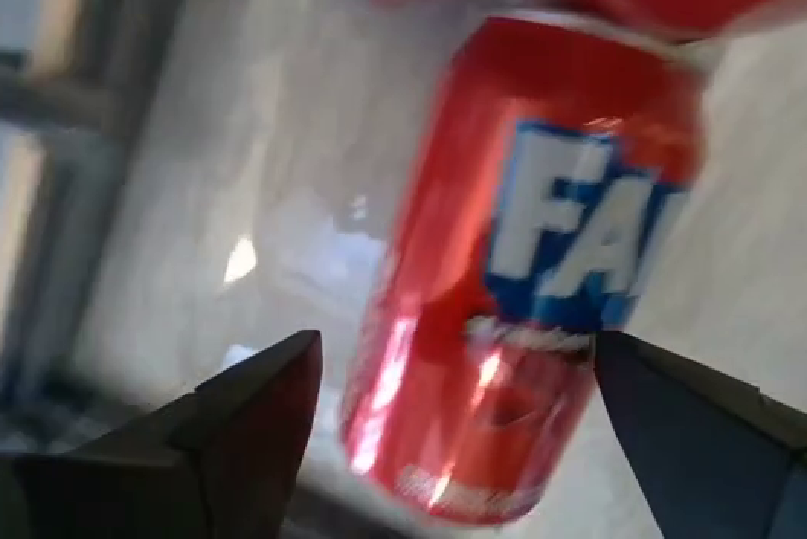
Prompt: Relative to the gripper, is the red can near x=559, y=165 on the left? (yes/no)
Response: no

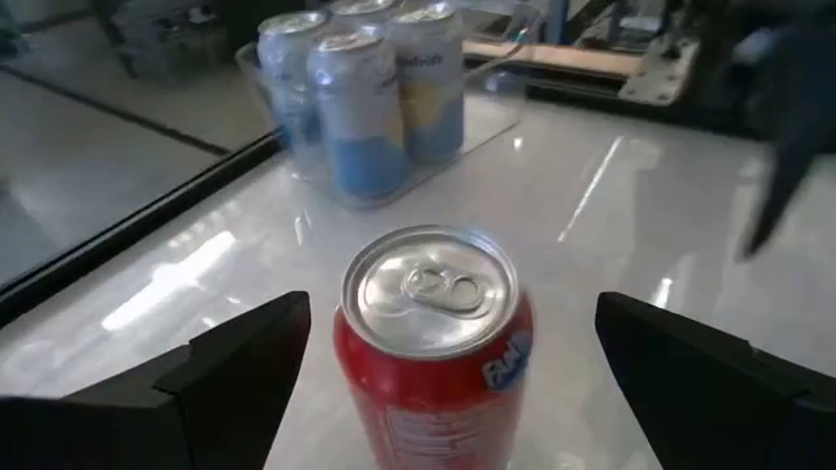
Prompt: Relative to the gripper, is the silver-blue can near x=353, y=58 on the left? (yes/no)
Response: yes

